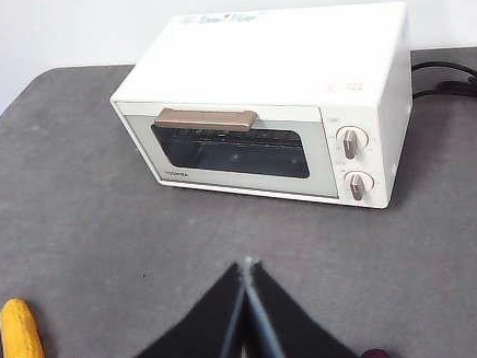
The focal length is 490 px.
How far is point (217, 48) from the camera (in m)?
0.687
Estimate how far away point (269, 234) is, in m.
0.698
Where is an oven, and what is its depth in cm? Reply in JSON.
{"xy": [268, 104], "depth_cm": 57.2}
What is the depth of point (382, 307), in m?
0.582
